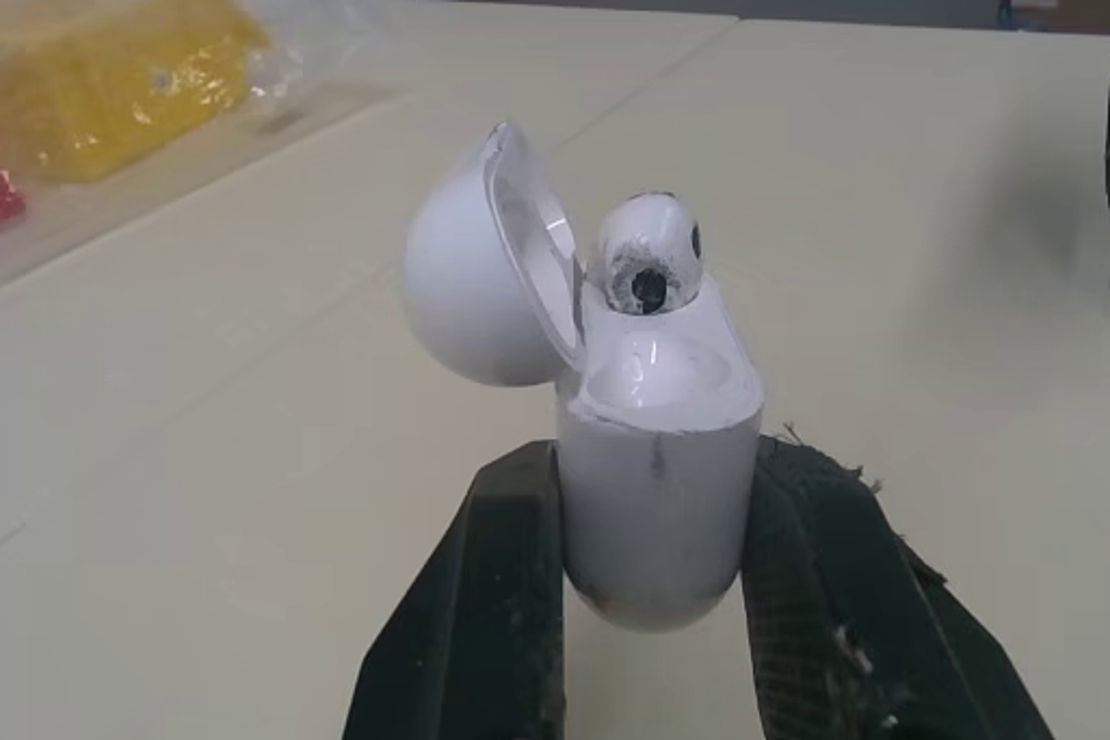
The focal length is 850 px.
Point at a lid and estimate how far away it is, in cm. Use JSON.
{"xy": [490, 271], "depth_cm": 7.5}
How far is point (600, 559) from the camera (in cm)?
8.4
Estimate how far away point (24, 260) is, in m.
0.389
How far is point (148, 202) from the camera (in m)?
0.431
